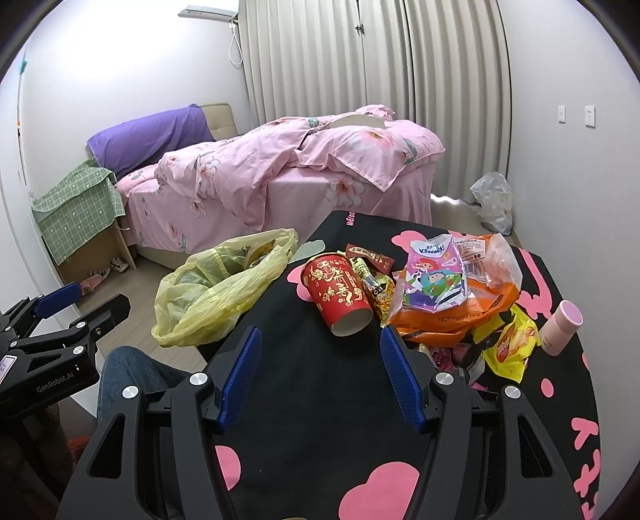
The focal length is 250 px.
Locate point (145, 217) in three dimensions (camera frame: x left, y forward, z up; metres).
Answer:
(1.014, 1.149, 0.301)

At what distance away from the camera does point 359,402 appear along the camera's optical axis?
21.3cm

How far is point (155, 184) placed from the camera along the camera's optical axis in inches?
41.30

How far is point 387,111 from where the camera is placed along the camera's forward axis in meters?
1.53

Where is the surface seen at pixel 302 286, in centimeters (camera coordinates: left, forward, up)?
(2.6, 34.4, -2.5)

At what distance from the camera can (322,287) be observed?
0.903 feet

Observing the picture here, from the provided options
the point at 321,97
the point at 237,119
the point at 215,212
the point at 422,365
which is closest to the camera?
the point at 422,365

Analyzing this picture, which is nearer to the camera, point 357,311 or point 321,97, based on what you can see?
point 357,311

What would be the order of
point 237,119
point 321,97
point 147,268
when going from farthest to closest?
point 237,119 > point 321,97 > point 147,268

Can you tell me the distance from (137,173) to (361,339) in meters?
1.71

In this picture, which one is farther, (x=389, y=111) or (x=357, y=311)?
(x=389, y=111)

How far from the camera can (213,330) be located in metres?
0.31

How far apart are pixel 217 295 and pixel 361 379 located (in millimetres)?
232

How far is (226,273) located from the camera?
466 millimetres

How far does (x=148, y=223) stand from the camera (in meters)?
1.17

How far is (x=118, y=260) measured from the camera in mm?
1440

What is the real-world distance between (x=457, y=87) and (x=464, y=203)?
1081 mm

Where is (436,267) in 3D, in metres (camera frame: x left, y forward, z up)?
(-0.120, 0.238, 0.002)

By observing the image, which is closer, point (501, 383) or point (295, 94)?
point (501, 383)

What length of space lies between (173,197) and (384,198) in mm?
888

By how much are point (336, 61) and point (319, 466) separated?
105.48 inches

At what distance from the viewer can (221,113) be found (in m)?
2.05

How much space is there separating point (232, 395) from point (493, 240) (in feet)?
0.91
